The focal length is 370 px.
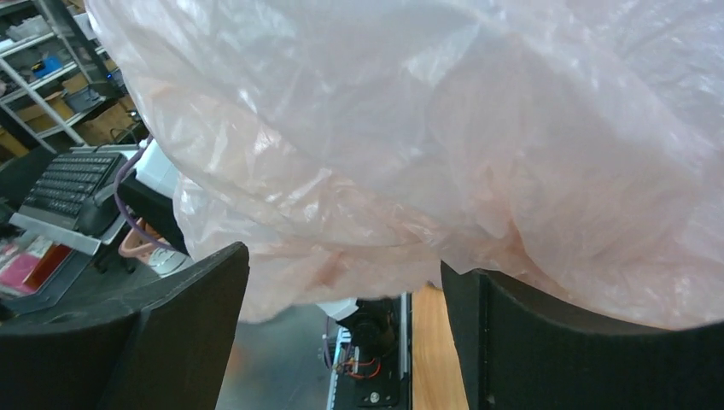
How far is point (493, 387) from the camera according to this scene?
0.093 metres

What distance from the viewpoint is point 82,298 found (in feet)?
9.055

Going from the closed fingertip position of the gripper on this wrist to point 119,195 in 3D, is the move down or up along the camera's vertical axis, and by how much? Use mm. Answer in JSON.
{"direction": "up", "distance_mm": 27}

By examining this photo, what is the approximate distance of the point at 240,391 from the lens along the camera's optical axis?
65.3 cm

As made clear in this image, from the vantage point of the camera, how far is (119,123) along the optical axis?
3925mm

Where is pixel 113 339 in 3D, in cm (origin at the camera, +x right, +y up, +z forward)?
(-4.5, -2.5, 6.7)

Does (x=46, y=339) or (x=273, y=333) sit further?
(x=273, y=333)

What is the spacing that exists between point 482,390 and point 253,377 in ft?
2.182

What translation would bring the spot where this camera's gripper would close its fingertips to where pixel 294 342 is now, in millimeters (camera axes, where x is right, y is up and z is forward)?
(-116, -245, 543)

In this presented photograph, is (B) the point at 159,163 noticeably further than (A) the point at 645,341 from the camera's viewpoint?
Yes

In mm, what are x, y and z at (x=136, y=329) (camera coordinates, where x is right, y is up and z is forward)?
(-45, -26, 74)

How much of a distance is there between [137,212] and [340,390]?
1.334 ft

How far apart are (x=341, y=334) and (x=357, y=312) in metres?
0.174

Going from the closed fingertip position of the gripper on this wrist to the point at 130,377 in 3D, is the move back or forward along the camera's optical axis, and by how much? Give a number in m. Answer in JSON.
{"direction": "back", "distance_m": 0.077}

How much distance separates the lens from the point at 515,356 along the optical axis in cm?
8.0

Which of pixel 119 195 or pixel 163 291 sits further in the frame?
pixel 119 195

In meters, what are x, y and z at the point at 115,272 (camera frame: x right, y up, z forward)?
(-1.959, -0.557, 2.934)

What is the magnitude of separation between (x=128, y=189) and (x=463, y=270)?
364 mm

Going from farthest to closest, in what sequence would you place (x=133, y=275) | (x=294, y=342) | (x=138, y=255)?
1. (x=133, y=275)
2. (x=138, y=255)
3. (x=294, y=342)

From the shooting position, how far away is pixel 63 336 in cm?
5.7

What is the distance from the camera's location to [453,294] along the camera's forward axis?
13.0 centimetres

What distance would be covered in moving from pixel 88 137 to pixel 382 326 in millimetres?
4400

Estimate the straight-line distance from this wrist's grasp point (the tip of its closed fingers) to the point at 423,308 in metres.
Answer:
0.536

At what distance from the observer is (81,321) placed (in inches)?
2.74

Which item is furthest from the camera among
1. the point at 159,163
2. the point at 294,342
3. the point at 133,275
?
the point at 133,275

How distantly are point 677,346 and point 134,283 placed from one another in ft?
10.546

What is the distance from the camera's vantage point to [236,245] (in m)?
0.138
